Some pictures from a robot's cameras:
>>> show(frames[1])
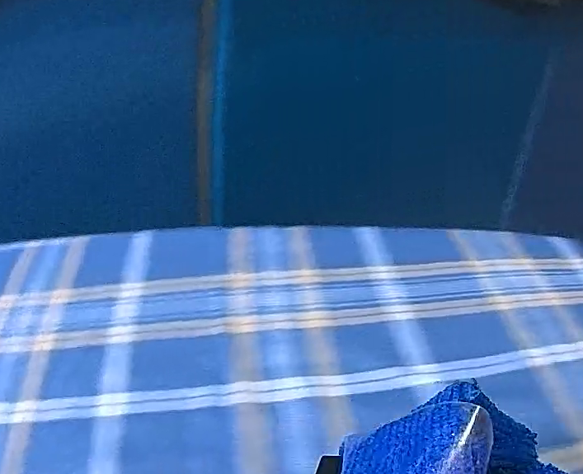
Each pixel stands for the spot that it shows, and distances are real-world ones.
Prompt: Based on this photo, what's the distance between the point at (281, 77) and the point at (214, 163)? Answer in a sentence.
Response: My estimate is 11.3 cm.

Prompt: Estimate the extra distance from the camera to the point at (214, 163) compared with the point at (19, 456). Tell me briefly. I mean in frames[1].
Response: 34.8 cm farther.

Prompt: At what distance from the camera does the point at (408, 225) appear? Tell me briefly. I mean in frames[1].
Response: About 70.0 cm from the camera.

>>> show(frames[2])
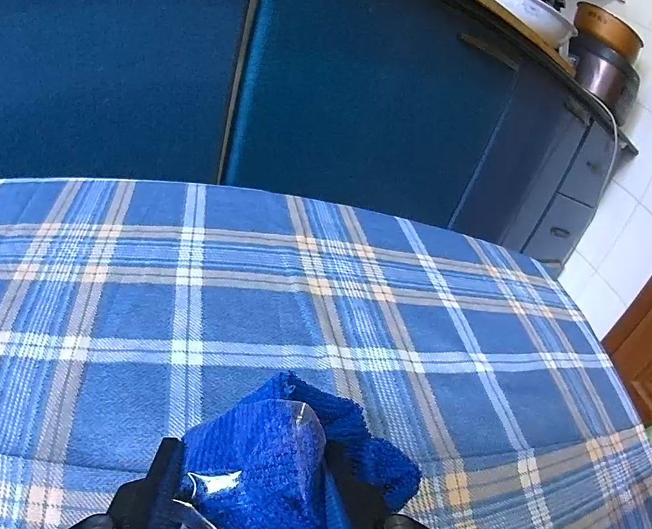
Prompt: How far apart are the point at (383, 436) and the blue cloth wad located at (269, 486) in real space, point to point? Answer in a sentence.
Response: It's about 7.5 cm.

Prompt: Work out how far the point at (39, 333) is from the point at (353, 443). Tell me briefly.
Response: ~13.3 cm

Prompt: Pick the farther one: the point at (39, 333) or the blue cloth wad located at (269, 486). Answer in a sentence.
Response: The point at (39, 333), it's more distant.

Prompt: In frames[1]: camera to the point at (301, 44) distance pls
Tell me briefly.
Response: About 50.5 cm.

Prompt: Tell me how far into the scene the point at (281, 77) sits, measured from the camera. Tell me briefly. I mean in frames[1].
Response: 51.7 cm from the camera.

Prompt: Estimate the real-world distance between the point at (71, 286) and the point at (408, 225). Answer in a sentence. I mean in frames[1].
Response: The distance is about 50.5 cm.

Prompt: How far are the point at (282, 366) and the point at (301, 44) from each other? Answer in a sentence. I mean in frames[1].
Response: My estimate is 37.2 cm.

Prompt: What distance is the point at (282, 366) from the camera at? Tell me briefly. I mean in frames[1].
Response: Roughly 24.1 cm from the viewpoint.

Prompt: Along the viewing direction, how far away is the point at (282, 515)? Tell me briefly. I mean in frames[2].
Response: 8.0 cm from the camera.

